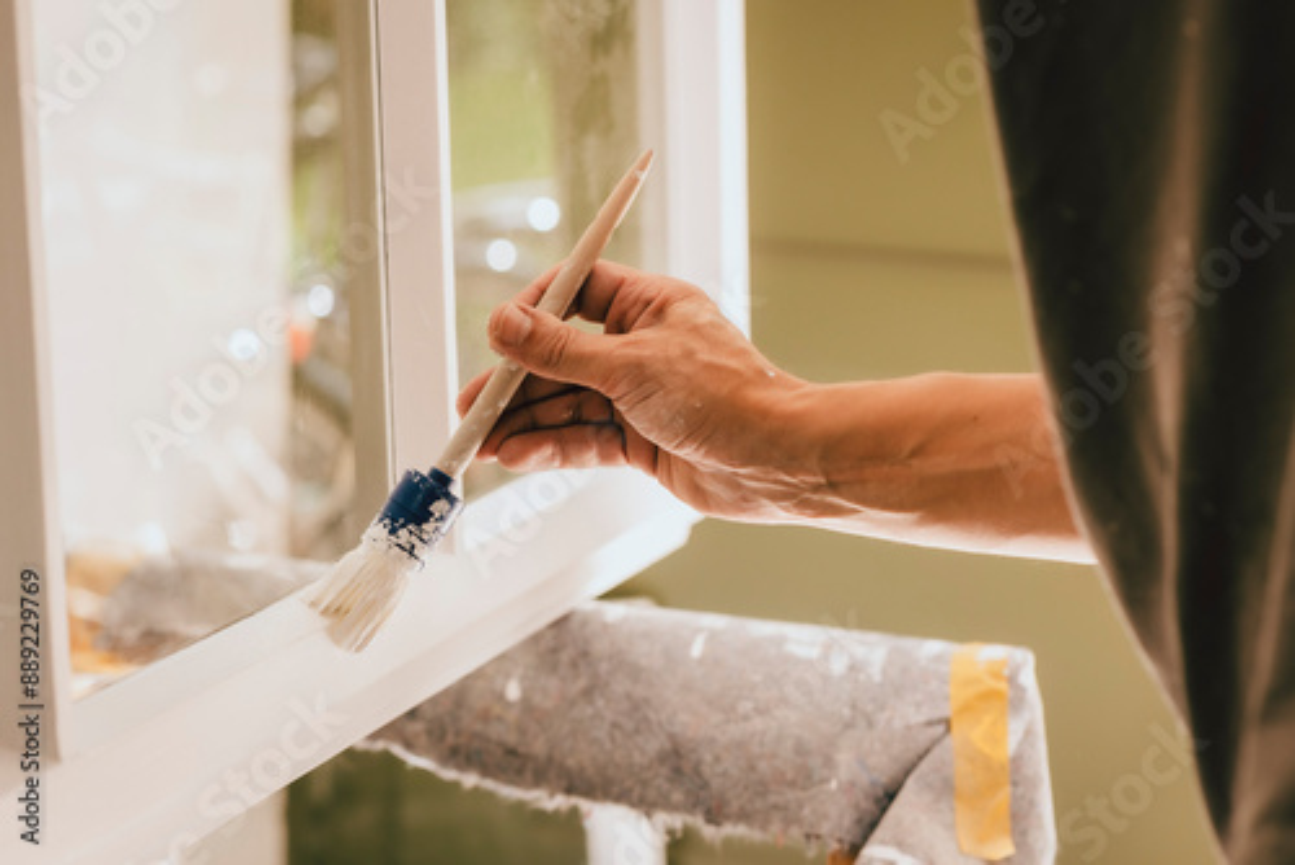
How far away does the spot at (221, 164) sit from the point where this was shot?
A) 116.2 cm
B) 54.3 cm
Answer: A) 116.2 cm
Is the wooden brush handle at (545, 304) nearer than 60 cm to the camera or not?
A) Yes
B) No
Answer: B) No
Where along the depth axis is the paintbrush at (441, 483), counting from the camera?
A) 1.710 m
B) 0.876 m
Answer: B) 0.876 m
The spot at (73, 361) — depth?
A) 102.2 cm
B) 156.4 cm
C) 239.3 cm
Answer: A) 102.2 cm
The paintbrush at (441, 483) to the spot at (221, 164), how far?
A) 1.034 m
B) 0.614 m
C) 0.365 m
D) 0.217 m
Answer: C) 0.365 m
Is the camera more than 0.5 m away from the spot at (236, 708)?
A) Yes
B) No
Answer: A) Yes
